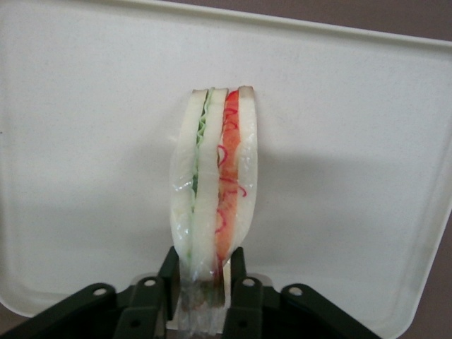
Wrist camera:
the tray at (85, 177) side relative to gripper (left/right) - Left.
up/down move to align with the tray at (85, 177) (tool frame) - Up by 38 mm.
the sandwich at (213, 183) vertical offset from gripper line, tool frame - Up by 47 mm.
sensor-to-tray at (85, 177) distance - 224 mm.
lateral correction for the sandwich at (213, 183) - Right by 4 mm.
